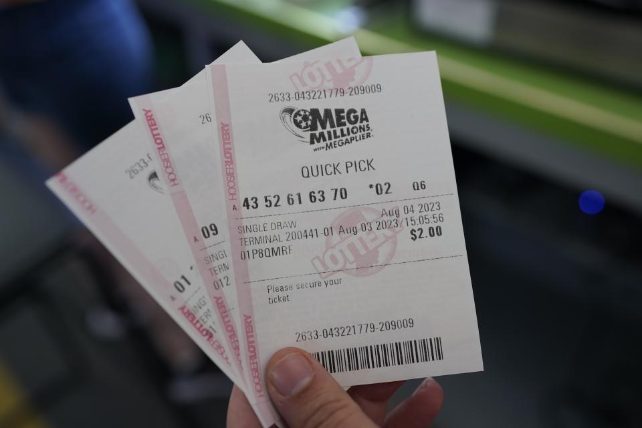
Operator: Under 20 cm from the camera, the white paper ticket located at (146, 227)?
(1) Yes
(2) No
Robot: 2
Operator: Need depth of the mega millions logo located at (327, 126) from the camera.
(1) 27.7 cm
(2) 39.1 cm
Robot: 1
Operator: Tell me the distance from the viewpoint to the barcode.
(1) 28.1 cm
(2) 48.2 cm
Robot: 1
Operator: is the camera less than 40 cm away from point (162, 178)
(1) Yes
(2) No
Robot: 1
